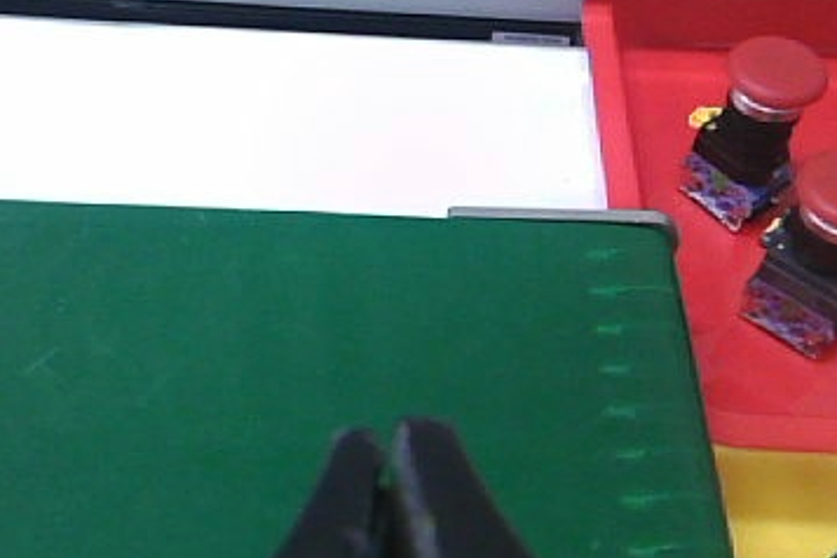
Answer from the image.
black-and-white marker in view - No.
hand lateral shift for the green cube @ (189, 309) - Can't see any green cube.
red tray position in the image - (638, 167)
